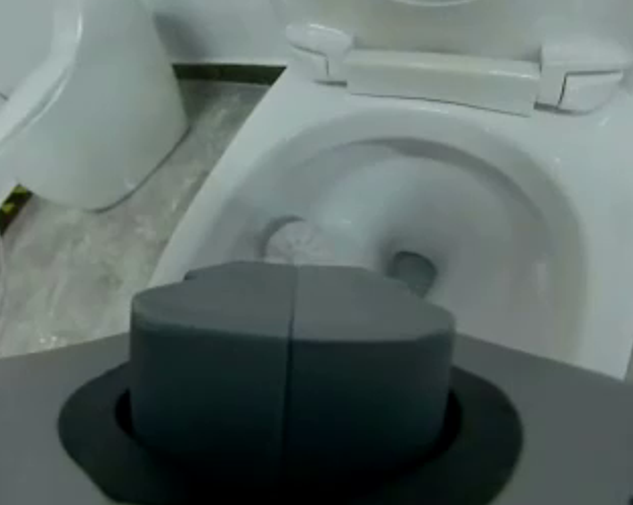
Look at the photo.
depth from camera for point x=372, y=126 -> about 279 millimetres
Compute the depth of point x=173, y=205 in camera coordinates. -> about 819 millimetres
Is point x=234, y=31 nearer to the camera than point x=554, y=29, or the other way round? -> point x=554, y=29
